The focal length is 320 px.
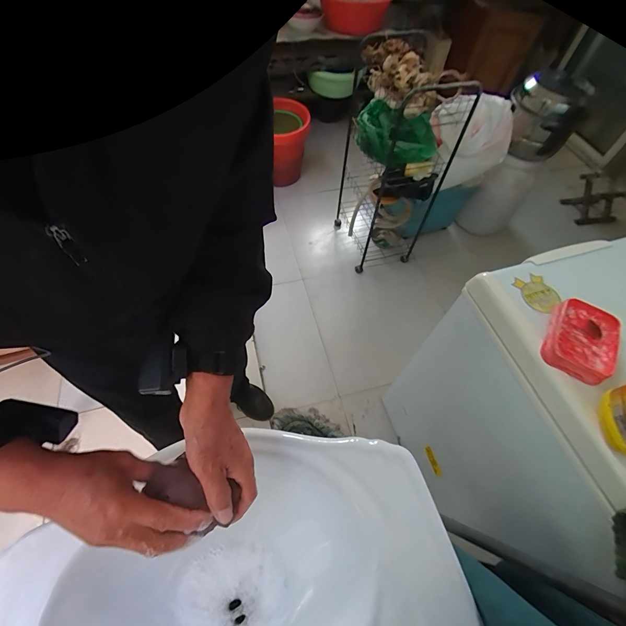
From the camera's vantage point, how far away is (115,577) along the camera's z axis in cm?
44.2

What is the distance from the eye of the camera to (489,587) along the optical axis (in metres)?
0.385

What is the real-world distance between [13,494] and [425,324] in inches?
47.85

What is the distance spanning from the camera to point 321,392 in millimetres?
1279

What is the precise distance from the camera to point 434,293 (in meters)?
1.385

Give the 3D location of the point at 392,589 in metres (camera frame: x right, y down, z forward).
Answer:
(0.099, 0.343, 0.398)

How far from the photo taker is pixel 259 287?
38.1cm

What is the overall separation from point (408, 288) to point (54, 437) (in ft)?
4.427

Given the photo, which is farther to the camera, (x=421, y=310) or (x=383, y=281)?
(x=383, y=281)

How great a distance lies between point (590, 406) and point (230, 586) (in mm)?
580

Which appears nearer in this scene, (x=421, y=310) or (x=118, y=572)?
(x=118, y=572)

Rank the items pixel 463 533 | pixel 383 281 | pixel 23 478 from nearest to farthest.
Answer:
pixel 23 478, pixel 463 533, pixel 383 281

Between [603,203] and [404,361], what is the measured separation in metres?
1.415

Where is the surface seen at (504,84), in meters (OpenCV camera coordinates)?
(0.951, -1.136, 1.596)

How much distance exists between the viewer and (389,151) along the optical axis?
1.040 meters

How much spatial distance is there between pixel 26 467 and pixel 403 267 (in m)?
1.494

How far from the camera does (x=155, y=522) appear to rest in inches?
12.29

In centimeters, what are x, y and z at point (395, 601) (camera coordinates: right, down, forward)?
(10.1, 35.2, 39.1)

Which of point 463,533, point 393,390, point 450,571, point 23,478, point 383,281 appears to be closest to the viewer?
point 23,478

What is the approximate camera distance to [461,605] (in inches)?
15.43

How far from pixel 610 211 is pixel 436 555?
6.382 ft

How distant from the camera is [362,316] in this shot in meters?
1.451

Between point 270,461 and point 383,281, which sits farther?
point 383,281
